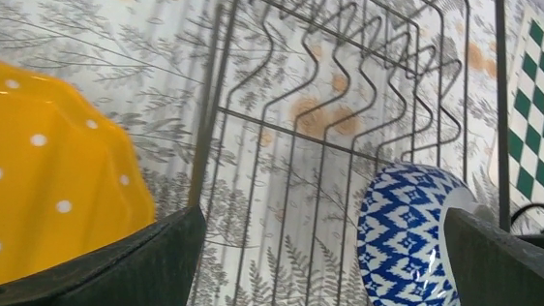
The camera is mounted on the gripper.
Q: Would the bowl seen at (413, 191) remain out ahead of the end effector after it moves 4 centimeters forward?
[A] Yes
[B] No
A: A
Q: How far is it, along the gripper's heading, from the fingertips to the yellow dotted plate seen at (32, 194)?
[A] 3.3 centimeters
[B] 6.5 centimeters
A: B
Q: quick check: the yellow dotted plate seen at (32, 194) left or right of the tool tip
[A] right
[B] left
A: B
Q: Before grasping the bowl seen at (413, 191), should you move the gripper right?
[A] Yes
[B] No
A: A
